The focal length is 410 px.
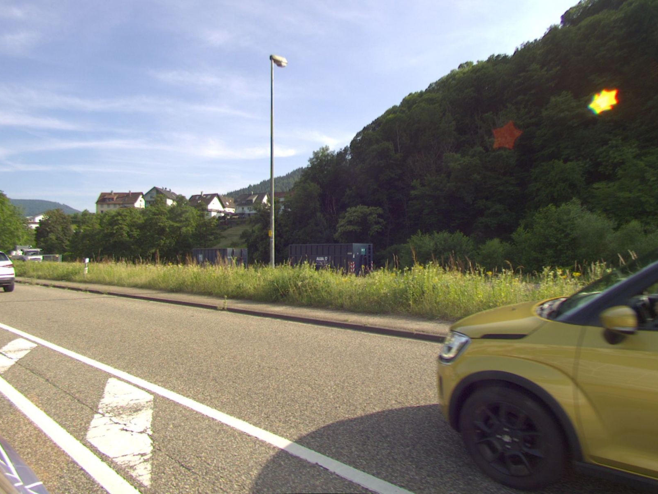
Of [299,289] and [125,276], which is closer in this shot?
[299,289]

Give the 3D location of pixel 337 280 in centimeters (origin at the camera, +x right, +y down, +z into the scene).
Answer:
(20, 82, 1049)

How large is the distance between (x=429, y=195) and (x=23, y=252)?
74977 millimetres

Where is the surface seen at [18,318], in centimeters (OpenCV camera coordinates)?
(-726, 161, 954)

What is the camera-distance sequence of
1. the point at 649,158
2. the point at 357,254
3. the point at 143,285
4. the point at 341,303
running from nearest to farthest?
the point at 341,303, the point at 143,285, the point at 357,254, the point at 649,158

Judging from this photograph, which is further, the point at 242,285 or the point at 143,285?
the point at 143,285

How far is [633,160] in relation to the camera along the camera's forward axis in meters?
60.2

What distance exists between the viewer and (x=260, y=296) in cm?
1114

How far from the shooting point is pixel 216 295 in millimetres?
12376

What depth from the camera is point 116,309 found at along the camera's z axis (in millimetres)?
10513

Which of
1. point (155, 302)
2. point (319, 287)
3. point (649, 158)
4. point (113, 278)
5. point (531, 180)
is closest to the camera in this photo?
point (319, 287)

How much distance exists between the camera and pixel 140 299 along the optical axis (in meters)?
12.5

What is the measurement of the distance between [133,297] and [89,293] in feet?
12.0

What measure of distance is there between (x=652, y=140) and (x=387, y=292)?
275 feet

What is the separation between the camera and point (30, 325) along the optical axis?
8.62 m

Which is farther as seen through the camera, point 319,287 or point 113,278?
point 113,278

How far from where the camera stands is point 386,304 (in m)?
8.73

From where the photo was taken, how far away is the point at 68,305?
38.8 feet

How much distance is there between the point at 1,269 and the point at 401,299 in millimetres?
14055

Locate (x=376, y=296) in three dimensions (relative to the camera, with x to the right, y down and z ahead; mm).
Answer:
(1041, 1044, 8972)

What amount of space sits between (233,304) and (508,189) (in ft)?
246

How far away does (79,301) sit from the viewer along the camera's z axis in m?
12.6

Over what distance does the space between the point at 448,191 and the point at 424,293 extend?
237 feet
